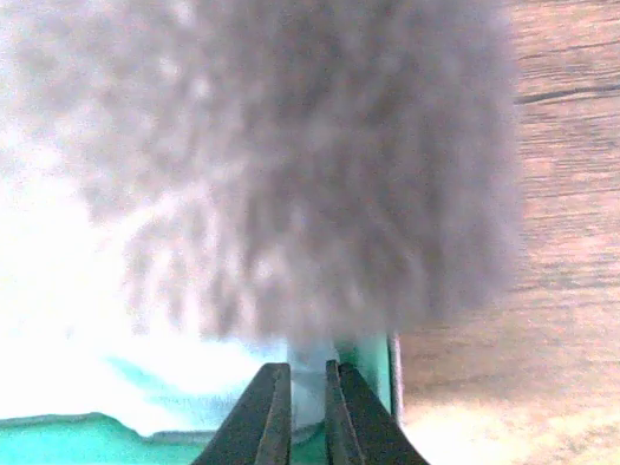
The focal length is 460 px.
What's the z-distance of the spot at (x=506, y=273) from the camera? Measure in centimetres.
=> 10.0 centimetres.
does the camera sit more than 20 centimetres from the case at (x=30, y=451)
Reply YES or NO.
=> NO.
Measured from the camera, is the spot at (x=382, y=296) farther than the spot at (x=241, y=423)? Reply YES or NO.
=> YES.
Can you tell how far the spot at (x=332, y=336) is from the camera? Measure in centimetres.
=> 10.5 centimetres.
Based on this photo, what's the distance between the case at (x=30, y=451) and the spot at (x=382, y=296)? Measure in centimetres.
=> 9.0 centimetres.
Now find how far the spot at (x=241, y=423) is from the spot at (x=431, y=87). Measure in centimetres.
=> 7.4 centimetres.
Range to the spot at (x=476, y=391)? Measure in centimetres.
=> 10.5 centimetres.
